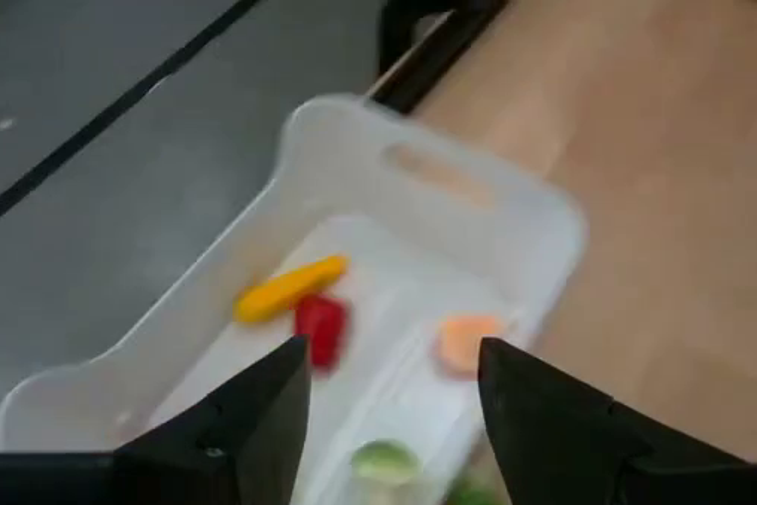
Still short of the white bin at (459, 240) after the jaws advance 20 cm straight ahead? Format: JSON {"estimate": false}
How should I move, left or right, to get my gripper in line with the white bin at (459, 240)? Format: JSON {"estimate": "right"}
